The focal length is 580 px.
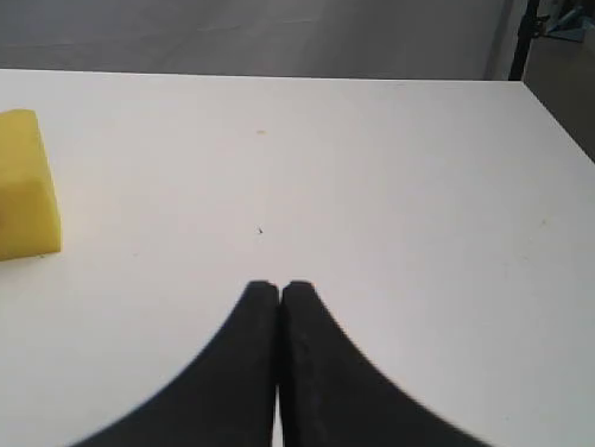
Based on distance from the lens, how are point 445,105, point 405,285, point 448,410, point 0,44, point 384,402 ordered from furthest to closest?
point 0,44, point 445,105, point 405,285, point 448,410, point 384,402

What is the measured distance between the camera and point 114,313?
362 mm

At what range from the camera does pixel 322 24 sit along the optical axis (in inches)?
43.66

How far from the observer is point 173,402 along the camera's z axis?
0.072 m

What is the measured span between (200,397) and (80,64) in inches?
46.39

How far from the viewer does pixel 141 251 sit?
0.410 metres

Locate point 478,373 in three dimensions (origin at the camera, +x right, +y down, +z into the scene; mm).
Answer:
(102, 85, 344)

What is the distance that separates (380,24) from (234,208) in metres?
0.776

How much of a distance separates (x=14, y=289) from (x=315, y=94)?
377mm

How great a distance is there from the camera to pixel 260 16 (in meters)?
1.100

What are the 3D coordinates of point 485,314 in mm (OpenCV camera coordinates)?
(119, 57, 383)

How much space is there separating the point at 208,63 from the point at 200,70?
2.3cm

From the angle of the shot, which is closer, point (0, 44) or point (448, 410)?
point (448, 410)

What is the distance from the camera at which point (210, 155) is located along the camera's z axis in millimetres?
520

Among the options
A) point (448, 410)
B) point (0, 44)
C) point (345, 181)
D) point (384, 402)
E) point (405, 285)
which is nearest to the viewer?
point (384, 402)

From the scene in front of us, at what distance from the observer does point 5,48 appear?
1082 millimetres

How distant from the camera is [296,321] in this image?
98 mm

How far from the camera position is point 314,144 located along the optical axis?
54.6cm

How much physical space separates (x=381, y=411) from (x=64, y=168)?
18.62 inches

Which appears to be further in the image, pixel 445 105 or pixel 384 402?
pixel 445 105

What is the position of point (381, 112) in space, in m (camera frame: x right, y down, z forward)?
(0.088, -0.116, 0.608)

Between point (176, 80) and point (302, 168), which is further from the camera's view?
point (176, 80)

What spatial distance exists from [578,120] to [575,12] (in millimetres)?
1221
